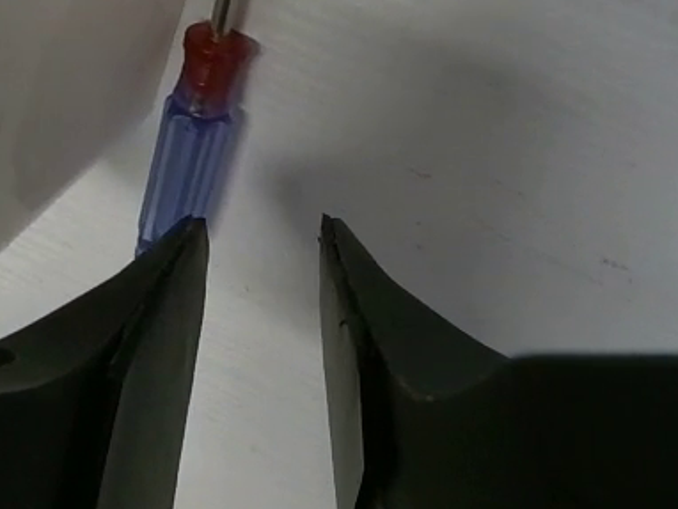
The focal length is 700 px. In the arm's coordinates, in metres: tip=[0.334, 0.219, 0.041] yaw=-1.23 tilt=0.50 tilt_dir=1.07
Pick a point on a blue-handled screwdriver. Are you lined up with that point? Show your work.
Blue-handled screwdriver: pixel (203, 116)
Spot straight below the gripper: (305, 170)
Offset right in the picture ≈ -0.022 m
Offset up in the picture ≈ 0.015 m
Picture right, in the arm's axes = (cos(yaw), sin(yaw)) = (cos(-1.23), sin(-1.23)) = (0.334, -0.942)
Picture up, in the arm's axes = (-sin(yaw), cos(yaw)) = (0.942, 0.334)
Move = offset right * picture right + offset up * picture up = -0.022 * (0.334, -0.942) + 0.015 * (0.942, 0.334) = (0.007, 0.026) m
Target = tip + move = (0.334, 0.219) + (0.007, 0.026) = (0.341, 0.245) m
Distance to move = sqrt(0.007^2 + 0.026^2) = 0.027 m
Lined up (within 0.02 m)? 0.027 >= 0.02, so no
